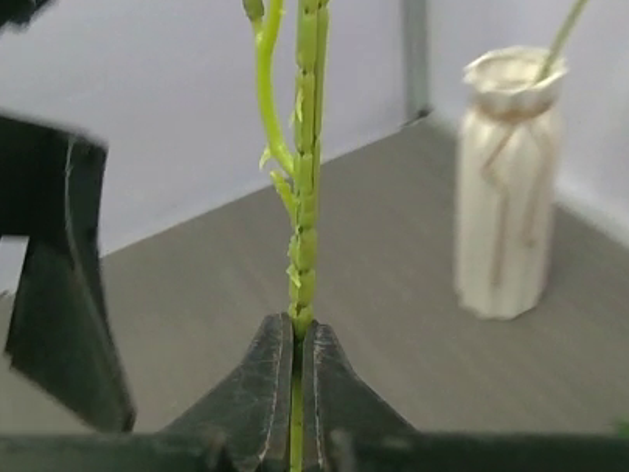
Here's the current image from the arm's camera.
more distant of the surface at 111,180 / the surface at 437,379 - The surface at 111,180.
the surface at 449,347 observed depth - 56.5 centimetres.
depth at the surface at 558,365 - 53.1 centimetres.
